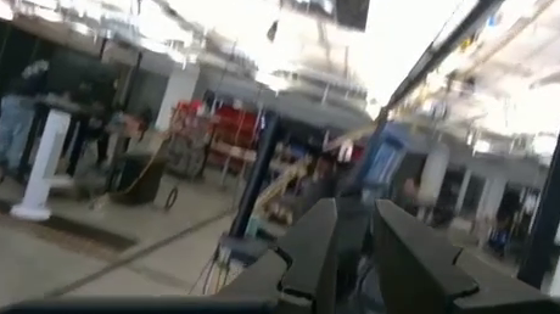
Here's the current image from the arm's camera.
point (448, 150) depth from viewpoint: 420 cm
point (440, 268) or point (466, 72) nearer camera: point (440, 268)
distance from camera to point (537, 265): 64 cm
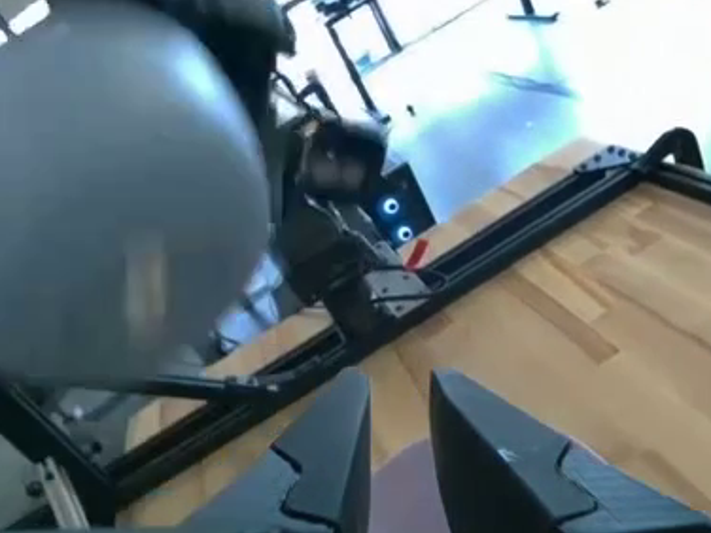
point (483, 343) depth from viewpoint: 63 cm
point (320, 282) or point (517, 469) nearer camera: point (517, 469)
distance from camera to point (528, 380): 55 cm
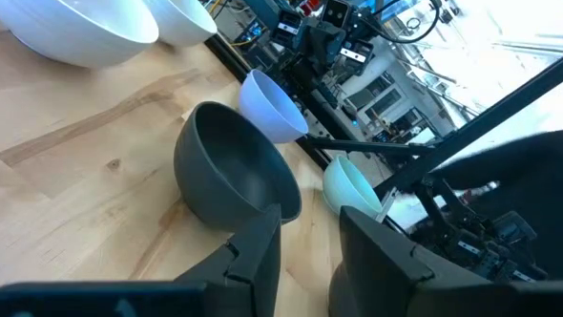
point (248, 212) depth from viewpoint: 26 cm
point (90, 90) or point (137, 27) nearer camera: point (90, 90)
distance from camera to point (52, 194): 21 cm
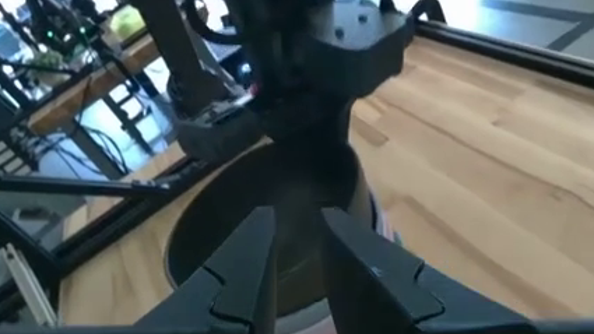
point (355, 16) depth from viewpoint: 26 cm
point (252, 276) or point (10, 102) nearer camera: point (252, 276)
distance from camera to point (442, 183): 52 cm
